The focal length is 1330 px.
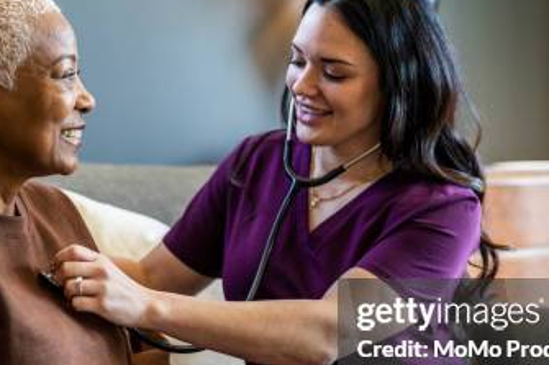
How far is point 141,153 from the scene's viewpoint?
9.72ft

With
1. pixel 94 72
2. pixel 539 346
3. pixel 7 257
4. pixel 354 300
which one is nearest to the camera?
pixel 7 257

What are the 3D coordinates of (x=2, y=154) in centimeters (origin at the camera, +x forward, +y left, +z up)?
(155, 32, 3)

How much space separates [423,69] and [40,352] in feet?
2.47

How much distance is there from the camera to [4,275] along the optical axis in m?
1.47

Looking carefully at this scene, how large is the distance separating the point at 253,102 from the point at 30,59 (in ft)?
5.68

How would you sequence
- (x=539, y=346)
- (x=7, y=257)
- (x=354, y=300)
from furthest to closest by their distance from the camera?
1. (x=539, y=346)
2. (x=354, y=300)
3. (x=7, y=257)

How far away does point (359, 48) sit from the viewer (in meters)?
1.90

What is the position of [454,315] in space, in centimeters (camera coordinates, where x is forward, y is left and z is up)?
(207, -28, -21)

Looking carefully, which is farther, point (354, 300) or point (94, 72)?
point (94, 72)

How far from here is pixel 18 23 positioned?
1530 mm

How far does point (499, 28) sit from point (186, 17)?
1306 mm

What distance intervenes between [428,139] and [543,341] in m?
0.67

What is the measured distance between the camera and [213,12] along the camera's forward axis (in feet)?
10.3

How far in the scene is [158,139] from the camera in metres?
3.01

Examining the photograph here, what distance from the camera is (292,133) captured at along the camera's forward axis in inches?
77.9

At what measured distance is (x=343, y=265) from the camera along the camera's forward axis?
1852 mm

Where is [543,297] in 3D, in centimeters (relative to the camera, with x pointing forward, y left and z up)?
(333, -67, -29)

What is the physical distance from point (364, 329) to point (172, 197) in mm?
688

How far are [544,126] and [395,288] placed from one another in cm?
254

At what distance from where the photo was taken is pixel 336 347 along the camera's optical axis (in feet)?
5.75

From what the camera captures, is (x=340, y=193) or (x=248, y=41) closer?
(x=340, y=193)

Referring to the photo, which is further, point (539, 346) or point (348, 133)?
point (539, 346)
